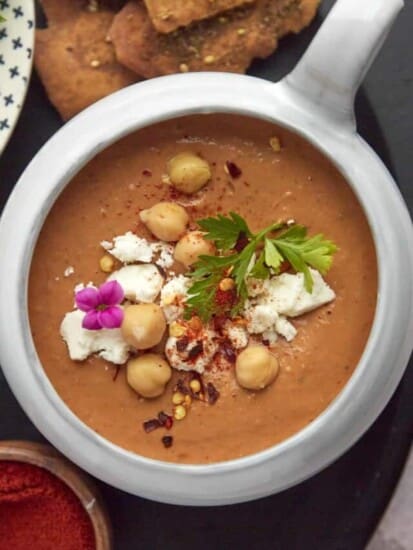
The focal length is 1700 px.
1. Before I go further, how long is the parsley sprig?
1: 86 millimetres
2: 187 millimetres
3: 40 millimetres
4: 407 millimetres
3: 40 millimetres
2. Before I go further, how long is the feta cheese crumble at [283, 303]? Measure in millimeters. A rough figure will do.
24 millimetres.
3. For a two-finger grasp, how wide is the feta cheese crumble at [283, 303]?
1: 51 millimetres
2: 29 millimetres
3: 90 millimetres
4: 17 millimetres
4: 17 millimetres
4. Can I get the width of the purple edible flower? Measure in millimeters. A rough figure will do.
14 millimetres.
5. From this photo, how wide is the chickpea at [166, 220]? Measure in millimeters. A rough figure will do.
11 millimetres.
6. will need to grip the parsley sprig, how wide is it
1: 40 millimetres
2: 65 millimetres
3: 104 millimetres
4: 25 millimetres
4: 25 millimetres
